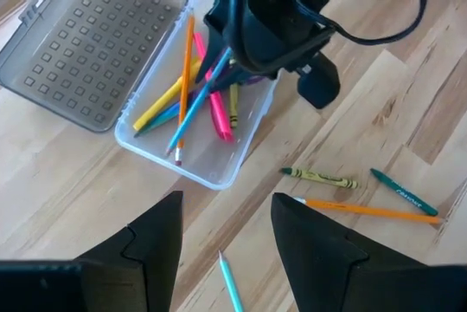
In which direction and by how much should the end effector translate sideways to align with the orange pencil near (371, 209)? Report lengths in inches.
Right 7.0 inches
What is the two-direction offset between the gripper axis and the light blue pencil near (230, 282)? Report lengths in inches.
Right 0.5 inches / down 6.4 inches
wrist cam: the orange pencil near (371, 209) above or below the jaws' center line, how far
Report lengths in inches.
Down 4.3 inches
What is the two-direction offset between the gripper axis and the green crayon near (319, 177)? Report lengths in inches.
Right 4.7 inches / down 2.9 inches
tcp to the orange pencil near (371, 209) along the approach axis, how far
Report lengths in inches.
7.3 inches
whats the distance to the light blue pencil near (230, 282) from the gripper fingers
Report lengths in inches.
8.2 inches
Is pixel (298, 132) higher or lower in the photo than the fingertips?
Higher
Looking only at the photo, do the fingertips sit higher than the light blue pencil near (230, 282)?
Yes
